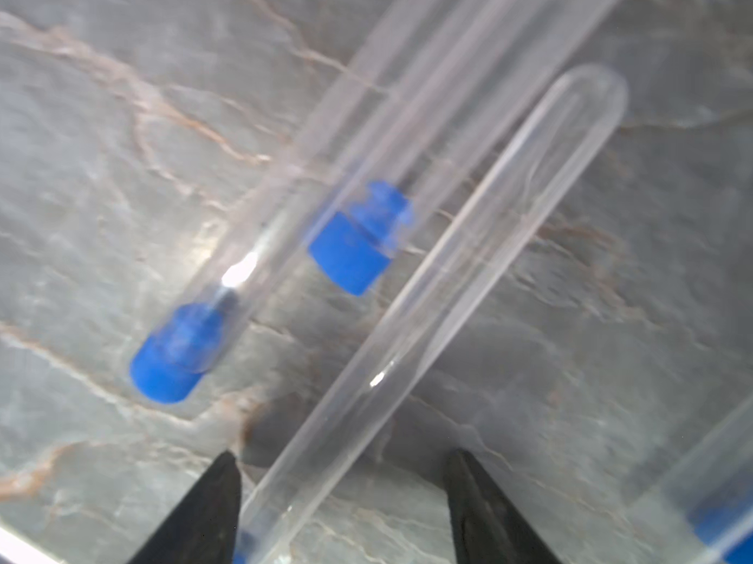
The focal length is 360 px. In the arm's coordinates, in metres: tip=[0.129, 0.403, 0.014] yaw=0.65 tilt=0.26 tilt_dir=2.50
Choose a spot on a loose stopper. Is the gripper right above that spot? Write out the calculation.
Loose stopper: at (356, 243)
Where the gripper would land: (345, 464)
Error right in the image ≈ 0.003 m
Error up in the image ≈ 0.058 m
Image right, in the arm's axes = (cos(yaw), sin(yaw)) = (cos(0.65), sin(0.65)) = (0.796, 0.605)
Image up, in the arm's axes = (-sin(yaw), cos(yaw)) = (-0.605, 0.796)
Move = error right × image right + error up × image up = 0.003 × (0.796, 0.605) + 0.058 × (-0.605, 0.796) = (-0.033, 0.048) m
New position = tip + move = (0.129, 0.403) + (-0.033, 0.048) = (0.096, 0.451) m
Distance to move = √((-0.033)² + 0.048²) = 0.058 m
Lined up (within 0.02 m)? 0.058 ≥ 0.02, so no
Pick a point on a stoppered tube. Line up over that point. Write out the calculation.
Stoppered tube: at (213, 314)
Where the gripper would land: (345, 464)
Error right in the image ≈ -0.033 m
Error up in the image ≈ 0.039 m
Image right, in the arm's axes = (cos(yaw), sin(yaw)) = (cos(0.65), sin(0.65)) = (0.796, 0.605)
Image up, in the arm's axes = (-sin(yaw), cos(yaw)) = (-0.605, 0.796)
Move = error right × image right + error up × image up = -0.033 × (0.796, 0.605) + 0.039 × (-0.605, 0.796) = (-0.050, 0.011) m
New position = tip + move = (0.129, 0.403) + (-0.050, 0.011) = (0.079, 0.414) m
Distance to move = √((-0.050)² + 0.011²) = 0.051 m
Lined up before the move (within 0.02 m)? 0.051 ≥ 0.02, so no
